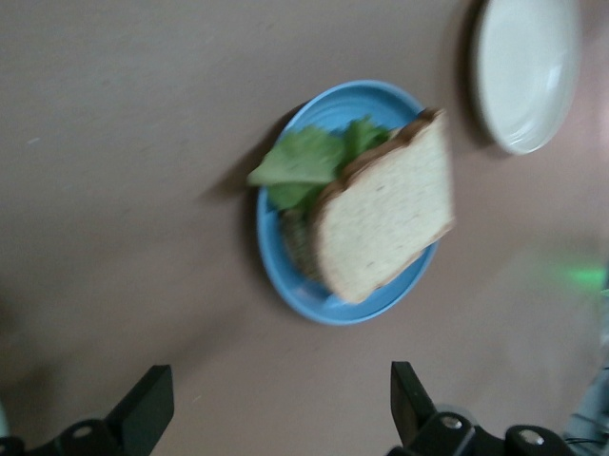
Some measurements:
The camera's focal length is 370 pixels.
Is the bread slice on the left or right of the gripper as seen in the photo?
Answer:
right
What lateral offset do the fingertips have to make up to be aligned with the blue plate near column 347, row 102? I need it in millimeters. No need to be exact.
Answer:
right 42
How far must you still advance to be level with the blue plate near column 347, row 102? I need it in millimeters. No need to be exact.
Answer:
146
How far off is the bread slice from whoever took this picture? I need it in millimeters. No need to be exact.
Answer:
275
Q: Based on the wrist camera image, which vertical direction must the end effector shift to point directly at the blue plate near column 347, row 102?
Answer:
up
